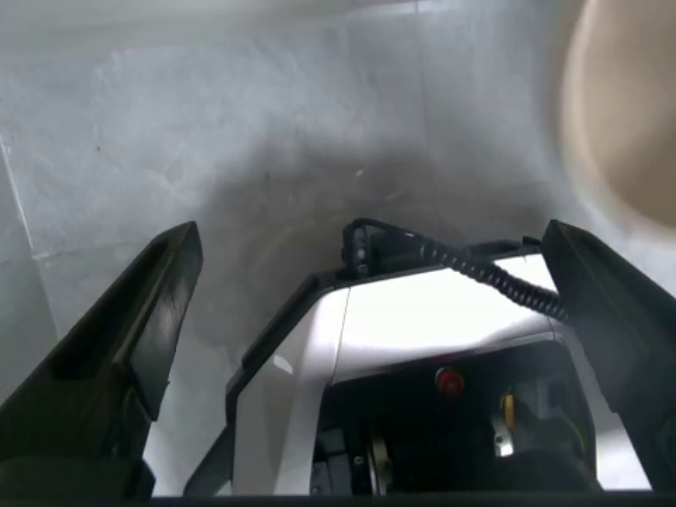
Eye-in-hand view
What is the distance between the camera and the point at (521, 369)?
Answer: approx. 48.4 cm
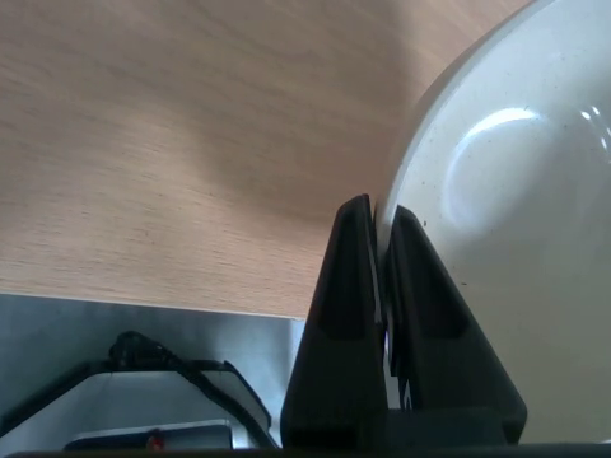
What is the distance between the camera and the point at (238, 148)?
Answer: approx. 16.8 cm
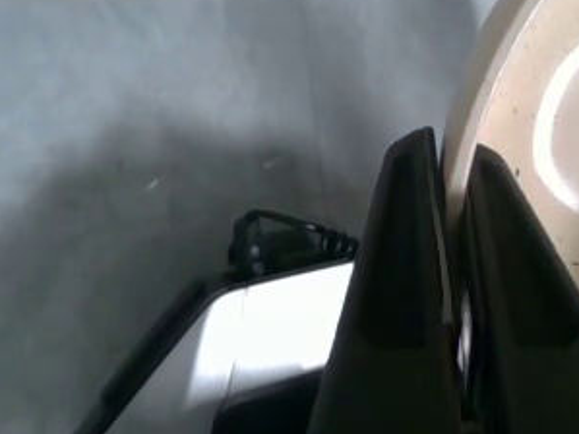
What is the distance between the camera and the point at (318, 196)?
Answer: approx. 79.9 cm
